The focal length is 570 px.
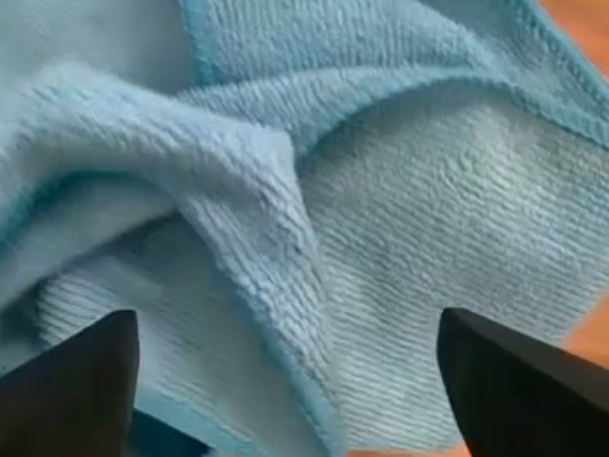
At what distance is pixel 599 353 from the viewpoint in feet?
0.601

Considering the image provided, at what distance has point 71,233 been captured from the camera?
0.136 metres

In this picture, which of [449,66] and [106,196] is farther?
[449,66]

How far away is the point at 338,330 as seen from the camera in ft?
0.566

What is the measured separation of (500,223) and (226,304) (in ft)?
0.266

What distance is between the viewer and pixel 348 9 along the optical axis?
0.152m

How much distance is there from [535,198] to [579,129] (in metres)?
0.021

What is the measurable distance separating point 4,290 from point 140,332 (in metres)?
0.037

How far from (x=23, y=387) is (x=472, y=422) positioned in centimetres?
7.0

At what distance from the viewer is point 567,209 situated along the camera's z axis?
170 mm

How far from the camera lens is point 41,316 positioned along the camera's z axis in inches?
5.90

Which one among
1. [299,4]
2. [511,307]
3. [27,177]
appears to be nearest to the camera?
[27,177]

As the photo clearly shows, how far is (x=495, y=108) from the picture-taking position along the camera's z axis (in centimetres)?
16.1

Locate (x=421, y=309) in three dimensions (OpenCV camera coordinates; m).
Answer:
(0.034, 0.024, 0.175)

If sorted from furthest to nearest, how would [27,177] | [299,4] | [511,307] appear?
[511,307]
[299,4]
[27,177]

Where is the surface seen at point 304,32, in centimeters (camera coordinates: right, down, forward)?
(0.0, -5.2, 15.2)

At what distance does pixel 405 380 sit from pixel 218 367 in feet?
0.197

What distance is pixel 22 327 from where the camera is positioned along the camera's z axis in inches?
5.97

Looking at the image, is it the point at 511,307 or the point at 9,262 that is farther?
the point at 511,307

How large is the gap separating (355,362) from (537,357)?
9.3 centimetres

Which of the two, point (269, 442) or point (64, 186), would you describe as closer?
point (64, 186)

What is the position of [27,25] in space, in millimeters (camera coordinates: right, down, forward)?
(-79, -58, 156)

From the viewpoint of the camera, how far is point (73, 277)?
149 millimetres
